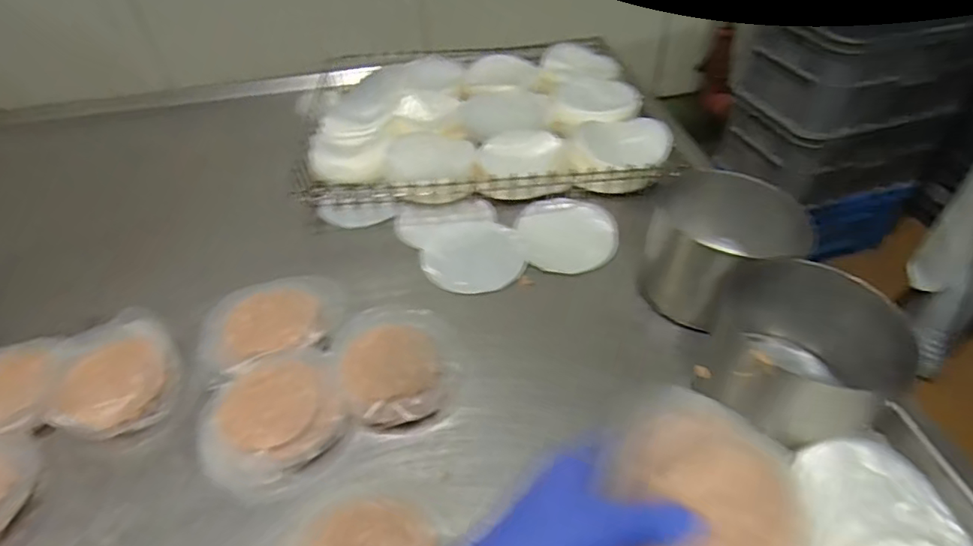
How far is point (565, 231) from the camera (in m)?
0.692
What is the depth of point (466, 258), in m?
0.675
